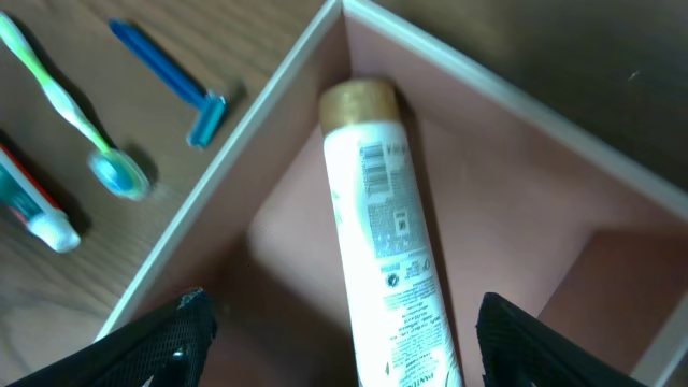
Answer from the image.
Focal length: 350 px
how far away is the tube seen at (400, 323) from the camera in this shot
18.7 cm
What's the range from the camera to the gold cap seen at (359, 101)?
19.5 cm
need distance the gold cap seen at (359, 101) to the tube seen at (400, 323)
12.3 cm
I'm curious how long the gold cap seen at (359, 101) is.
4.4 cm
